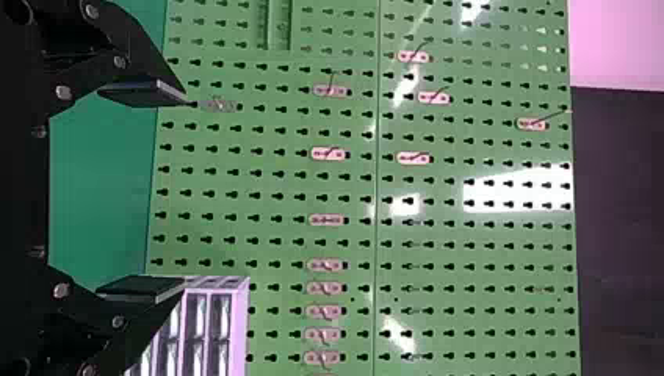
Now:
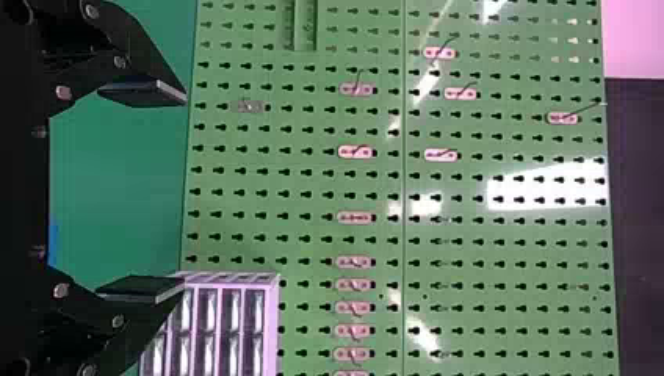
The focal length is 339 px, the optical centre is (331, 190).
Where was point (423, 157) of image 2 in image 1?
[396, 160]
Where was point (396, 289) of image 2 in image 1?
[368, 292]
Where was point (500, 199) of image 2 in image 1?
[471, 203]
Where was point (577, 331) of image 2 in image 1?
[542, 332]
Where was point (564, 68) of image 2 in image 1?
[533, 75]
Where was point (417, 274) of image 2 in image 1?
[388, 277]
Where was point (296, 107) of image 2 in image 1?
[269, 107]
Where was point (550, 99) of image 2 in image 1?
[520, 105]
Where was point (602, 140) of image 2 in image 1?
[567, 146]
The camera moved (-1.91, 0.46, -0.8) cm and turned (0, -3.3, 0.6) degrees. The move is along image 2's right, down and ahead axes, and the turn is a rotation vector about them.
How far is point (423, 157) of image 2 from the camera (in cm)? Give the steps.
Same point in image 1: (396, 160)
Lens distortion: small
Corrected for the turn = (396, 160) rotated by (0, 3.3, -0.6) degrees = (416, 159)
Disparity in x = 416 − 423 = -7 px, too small to triangulate
Estimated depth ≈ 79.3 cm
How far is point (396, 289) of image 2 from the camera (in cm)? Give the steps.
Same point in image 1: (368, 292)
Lens distortion: small
Corrected for the turn = (368, 292) rotated by (0, 3.3, -0.6) degrees = (389, 292)
Disparity in x = 389 − 396 = -7 px, too small to triangulate
Estimated depth ≈ 76.4 cm
